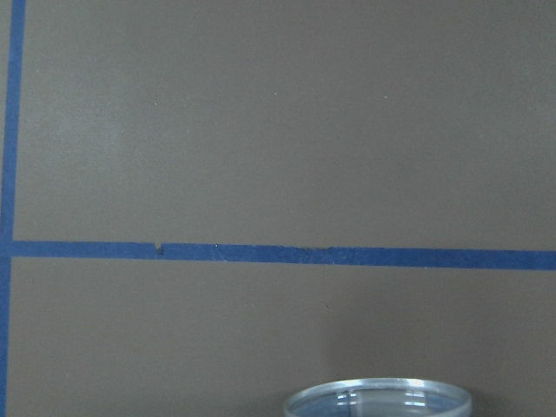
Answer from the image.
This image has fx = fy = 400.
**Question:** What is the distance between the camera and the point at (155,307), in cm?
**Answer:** About 24.0 cm.

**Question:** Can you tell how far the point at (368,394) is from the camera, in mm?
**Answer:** 216 mm.

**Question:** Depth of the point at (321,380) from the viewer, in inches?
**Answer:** Somewhere near 8.8 in.

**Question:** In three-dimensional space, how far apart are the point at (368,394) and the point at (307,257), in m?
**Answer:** Just about 0.080 m.

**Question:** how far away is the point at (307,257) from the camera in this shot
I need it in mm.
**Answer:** The depth is 229 mm.

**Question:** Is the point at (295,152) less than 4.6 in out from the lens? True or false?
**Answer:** false

